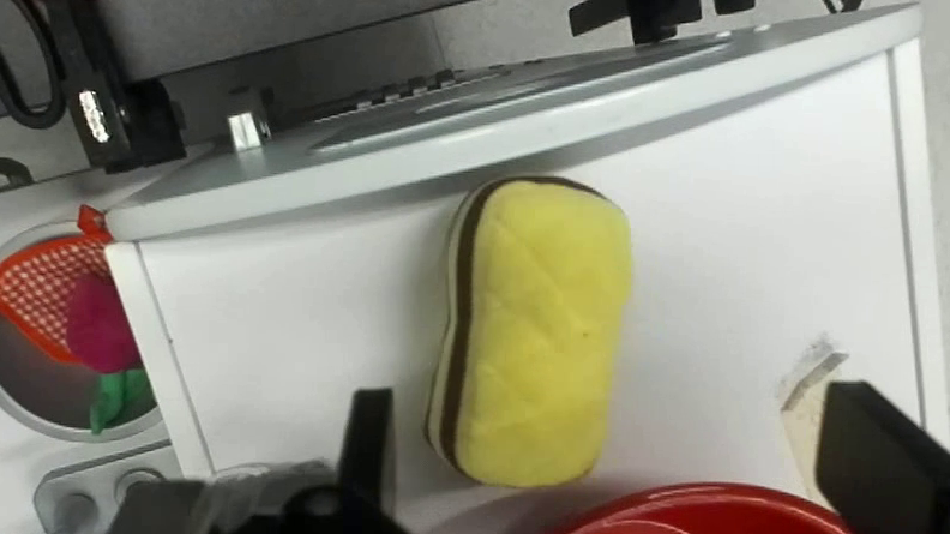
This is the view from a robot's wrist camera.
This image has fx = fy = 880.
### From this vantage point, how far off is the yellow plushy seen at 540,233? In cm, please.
23.1 centimeters

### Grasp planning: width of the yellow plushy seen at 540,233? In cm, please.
4.7 centimeters

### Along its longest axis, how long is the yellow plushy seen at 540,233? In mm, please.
87 millimeters

